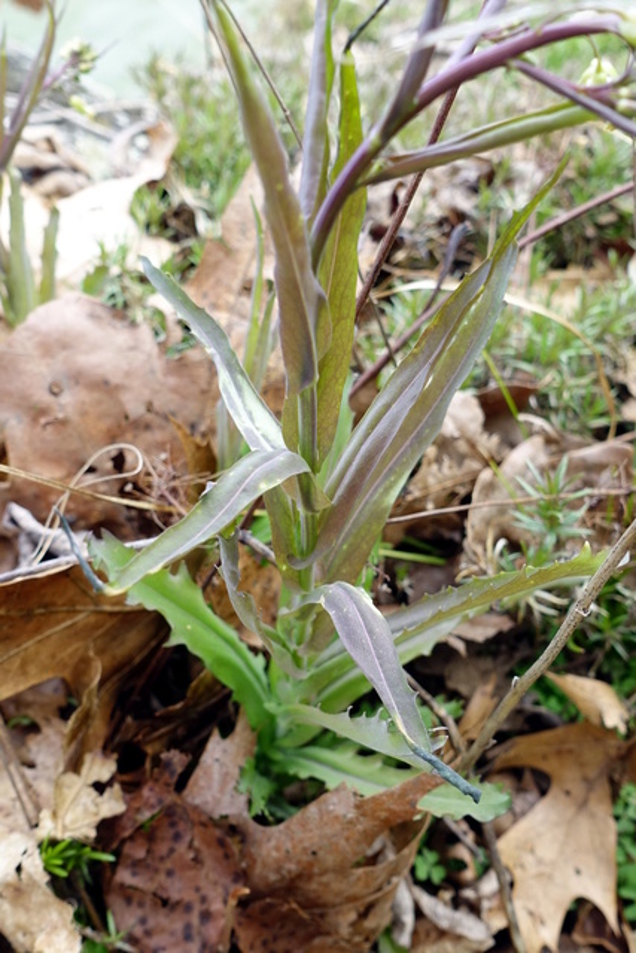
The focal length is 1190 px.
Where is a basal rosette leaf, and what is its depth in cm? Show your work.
Pixel: (440, 624)
Edge pixels: (306, 690), (600, 553)
Size in pixels = sqrt((600 - 306)^2 + (690 - 553)^2) = 324 px
Real size: about 10.1 cm
Distance = focal length * real size / size in pixels = 1190 * 10.1 / 324 = 37.1 cm
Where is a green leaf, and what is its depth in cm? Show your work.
Pixel: (413, 410)
Edge pixels: (323, 577), (559, 169)
Size in pixels = sqrt((559 - 323)^2 + (577 - 169)^2) = 471 px
Real size: about 13.5 cm
Distance = focal length * real size / size in pixels = 1190 * 13.5 / 471 = 34.1 cm
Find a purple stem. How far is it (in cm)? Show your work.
Pixel: (437, 91)
Edge pixels: (312, 231), (615, 17)
Size in pixels = sqrt((615 - 312)^2 + (231 - 17)^2) = 371 px
Real size: about 8.2 cm
Distance = focal length * real size / size in pixels = 1190 * 8.2 / 371 = 26.3 cm
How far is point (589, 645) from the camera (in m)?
0.49
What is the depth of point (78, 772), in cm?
40.6
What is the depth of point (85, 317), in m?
0.47
